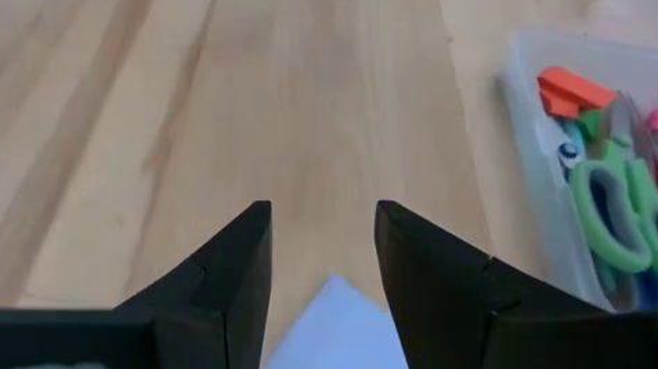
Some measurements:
Should the red eraser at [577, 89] go down or up in the frame in order to reach the scissors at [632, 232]? down
Which direction must the red eraser be moved, horizontally, to be centred in the photograph? left
If the robot moves its gripper to the right, does the gripper move away from the scissors? nope
Would the fingertips undershoot the scissors if the gripper advanced 20 centimetres? nope
